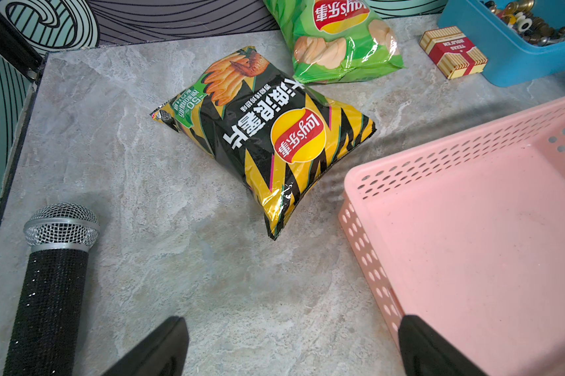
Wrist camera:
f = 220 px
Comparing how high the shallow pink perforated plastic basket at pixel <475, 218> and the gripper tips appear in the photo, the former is higher.
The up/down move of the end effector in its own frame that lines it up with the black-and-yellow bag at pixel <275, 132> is 1.8 inches up.
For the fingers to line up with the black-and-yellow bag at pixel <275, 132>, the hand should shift 0.7 inches left.
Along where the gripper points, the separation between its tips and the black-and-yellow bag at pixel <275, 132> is 6.6 inches.
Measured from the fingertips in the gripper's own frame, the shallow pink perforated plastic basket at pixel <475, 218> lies 8.6 inches right, 1.9 inches down and 6.5 inches forward.
